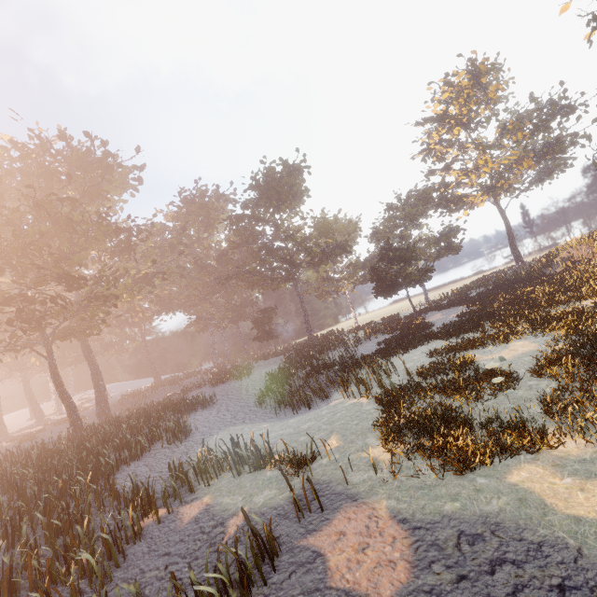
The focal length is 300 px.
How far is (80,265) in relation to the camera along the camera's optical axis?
23328 millimetres

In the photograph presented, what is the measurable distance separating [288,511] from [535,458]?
20.3 feet

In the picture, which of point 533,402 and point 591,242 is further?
point 591,242

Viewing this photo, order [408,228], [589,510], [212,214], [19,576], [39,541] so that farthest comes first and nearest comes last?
[212,214] → [408,228] → [39,541] → [19,576] → [589,510]

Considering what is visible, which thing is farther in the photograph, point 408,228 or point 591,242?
point 408,228

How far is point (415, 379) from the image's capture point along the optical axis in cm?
1456

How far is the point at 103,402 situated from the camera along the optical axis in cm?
3481

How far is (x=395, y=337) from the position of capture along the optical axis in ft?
86.1

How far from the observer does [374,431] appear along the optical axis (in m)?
10.8

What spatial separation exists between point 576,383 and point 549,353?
6.54ft

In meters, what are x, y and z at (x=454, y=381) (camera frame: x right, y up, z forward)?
(6.62, -3.50, 12.66)

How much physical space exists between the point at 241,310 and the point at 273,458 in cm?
4850

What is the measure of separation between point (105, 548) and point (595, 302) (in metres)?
23.2

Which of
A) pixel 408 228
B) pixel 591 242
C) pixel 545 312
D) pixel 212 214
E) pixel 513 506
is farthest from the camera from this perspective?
pixel 212 214

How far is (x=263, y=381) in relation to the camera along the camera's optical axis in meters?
30.3

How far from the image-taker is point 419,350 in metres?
19.8

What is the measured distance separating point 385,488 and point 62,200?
30000 millimetres

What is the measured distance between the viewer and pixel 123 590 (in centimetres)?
731

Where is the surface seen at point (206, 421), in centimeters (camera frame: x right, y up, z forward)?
(-669, -894, 2175)

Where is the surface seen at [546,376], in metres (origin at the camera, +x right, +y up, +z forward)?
(8.42, -2.65, 10.15)

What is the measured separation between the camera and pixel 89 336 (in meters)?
30.1

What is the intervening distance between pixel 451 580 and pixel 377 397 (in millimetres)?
8612

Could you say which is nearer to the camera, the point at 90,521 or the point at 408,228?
the point at 90,521
